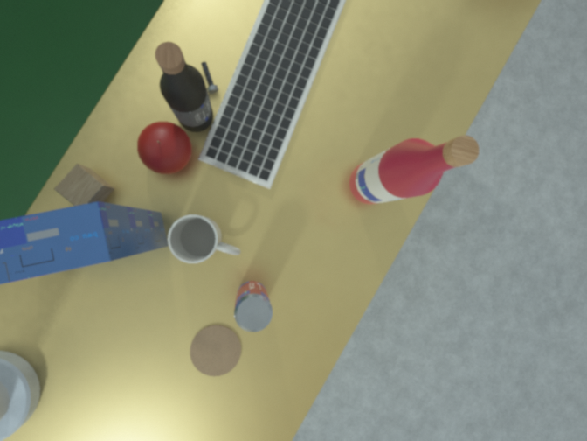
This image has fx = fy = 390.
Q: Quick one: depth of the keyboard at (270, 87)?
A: 66.0 centimetres
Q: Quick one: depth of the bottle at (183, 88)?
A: 48.7 centimetres
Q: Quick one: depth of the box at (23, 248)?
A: 36.0 centimetres
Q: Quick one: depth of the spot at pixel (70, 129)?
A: 103.7 centimetres
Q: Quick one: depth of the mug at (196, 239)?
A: 65.0 centimetres
